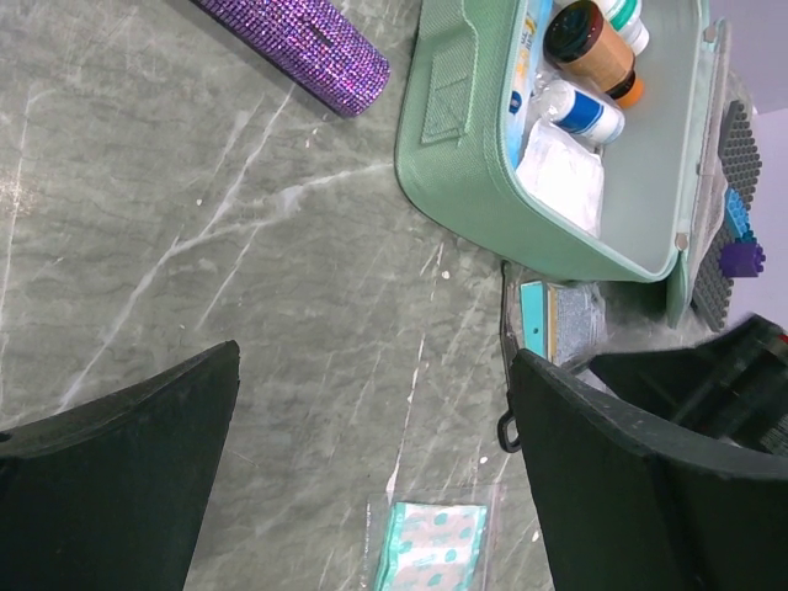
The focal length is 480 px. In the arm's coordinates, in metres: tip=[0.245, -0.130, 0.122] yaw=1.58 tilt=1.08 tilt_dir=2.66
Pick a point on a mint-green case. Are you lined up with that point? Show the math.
Mint-green case: at (456, 172)
Where the gripper would land, going straight down: (229, 334)
Error right in the image ≈ 0.100 m
Error up in the image ≈ 0.086 m
Image right, in the arm's axes = (cos(yaw), sin(yaw)) = (cos(1.58), sin(1.58)) = (-0.009, 1.000)
Image up, in the arm's axes = (-sin(yaw), cos(yaw)) = (-1.000, -0.009)
Move = error right × image right + error up × image up = 0.100 × (-0.009, 1.000) + 0.086 × (-1.000, -0.009) = (-0.087, 0.099) m
Target = tip + move = (0.245, -0.130) + (-0.087, 0.099) = (0.158, -0.031) m
Distance to move = √((-0.087)² + 0.099²) = 0.132 m
Lined up (within 0.02 m)? 0.132 ≥ 0.02, so no
